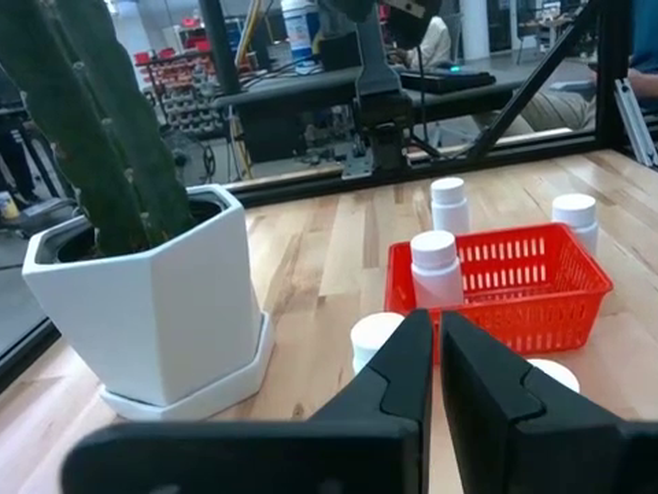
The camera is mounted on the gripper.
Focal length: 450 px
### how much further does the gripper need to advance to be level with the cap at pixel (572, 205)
Around 11.3 in forward.

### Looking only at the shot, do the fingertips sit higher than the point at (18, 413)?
Yes.

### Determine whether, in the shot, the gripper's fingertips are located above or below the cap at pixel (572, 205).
In the shot, the gripper's fingertips are below the cap at pixel (572, 205).

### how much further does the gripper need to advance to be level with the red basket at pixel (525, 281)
Around 11.1 in forward.

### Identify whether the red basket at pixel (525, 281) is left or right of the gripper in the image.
I'd say right.

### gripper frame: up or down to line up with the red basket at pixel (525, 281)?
You'd move down.

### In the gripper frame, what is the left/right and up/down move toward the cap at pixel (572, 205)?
Go 5.8 in to the right and 1.6 in down.

